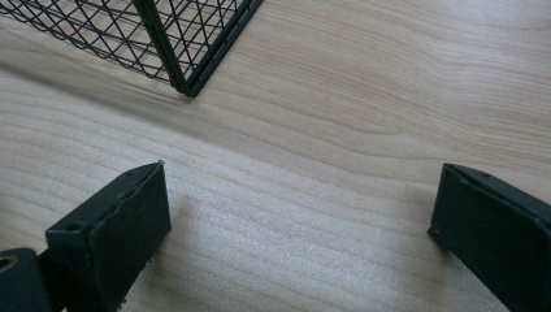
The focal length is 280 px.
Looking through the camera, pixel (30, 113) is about 119 mm away.
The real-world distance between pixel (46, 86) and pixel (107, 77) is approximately 27 mm.
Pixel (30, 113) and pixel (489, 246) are 168 mm apart.
